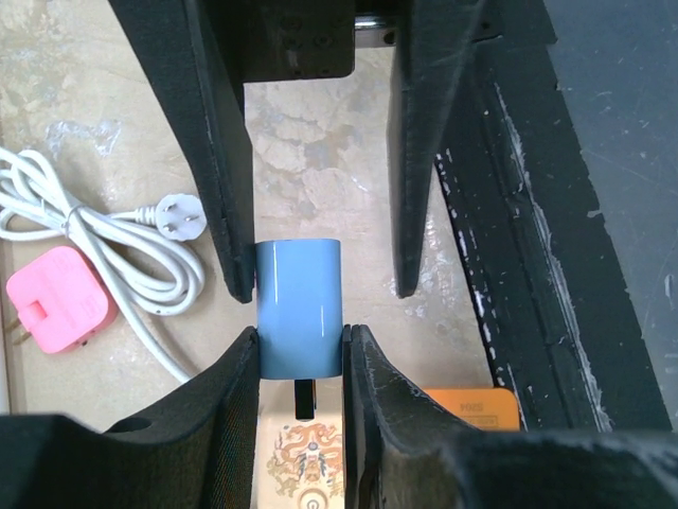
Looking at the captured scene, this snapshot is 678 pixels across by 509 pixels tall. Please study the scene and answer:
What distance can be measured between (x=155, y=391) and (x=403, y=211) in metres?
0.268

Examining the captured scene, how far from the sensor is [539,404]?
31.9 centimetres

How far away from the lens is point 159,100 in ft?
0.338

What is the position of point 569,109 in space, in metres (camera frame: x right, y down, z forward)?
(0.183, -0.115, 0.361)

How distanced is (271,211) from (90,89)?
0.177 metres

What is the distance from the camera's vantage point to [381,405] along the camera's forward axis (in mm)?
86

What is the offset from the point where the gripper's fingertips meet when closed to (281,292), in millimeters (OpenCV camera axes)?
(-8, -14, -14)

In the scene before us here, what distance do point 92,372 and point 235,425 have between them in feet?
0.884

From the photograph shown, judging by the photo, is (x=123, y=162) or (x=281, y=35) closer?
(x=281, y=35)

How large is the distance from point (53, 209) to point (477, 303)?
0.307m

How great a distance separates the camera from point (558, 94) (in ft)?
1.191

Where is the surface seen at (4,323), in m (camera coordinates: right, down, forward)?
(-0.238, 0.049, 0.318)

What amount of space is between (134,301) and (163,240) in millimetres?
47

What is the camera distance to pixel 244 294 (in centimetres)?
12.7

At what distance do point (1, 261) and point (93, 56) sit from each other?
0.175m

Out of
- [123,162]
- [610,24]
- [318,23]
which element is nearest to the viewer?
[318,23]

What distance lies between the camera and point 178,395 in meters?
0.090

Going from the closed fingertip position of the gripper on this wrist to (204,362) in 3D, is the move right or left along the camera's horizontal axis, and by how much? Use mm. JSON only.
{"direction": "left", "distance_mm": 86}

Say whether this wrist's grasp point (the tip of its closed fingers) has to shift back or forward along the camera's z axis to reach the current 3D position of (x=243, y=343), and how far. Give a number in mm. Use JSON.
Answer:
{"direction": "back", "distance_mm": 21}

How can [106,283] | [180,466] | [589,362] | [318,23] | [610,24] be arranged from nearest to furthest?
[180,466]
[318,23]
[106,283]
[589,362]
[610,24]

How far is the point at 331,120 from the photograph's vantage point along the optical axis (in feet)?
1.178

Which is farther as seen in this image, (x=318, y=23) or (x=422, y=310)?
(x=422, y=310)

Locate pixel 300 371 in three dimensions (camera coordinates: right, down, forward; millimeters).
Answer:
(-11, 34, 132)

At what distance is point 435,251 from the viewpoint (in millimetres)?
342

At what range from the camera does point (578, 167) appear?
351 mm

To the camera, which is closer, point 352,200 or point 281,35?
point 281,35

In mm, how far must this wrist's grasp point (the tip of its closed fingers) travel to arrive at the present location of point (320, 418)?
98
